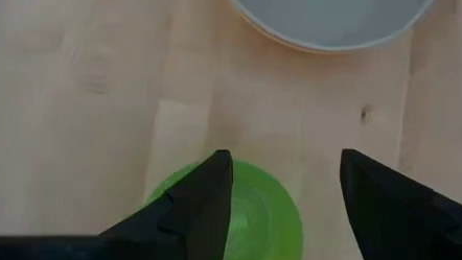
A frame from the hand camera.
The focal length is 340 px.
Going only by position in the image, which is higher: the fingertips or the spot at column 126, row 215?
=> the fingertips
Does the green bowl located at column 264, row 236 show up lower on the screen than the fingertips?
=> yes
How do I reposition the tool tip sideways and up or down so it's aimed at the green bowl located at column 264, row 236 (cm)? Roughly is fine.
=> left: 1, then down: 15
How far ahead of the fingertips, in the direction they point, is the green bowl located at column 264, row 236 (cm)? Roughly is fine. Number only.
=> 13
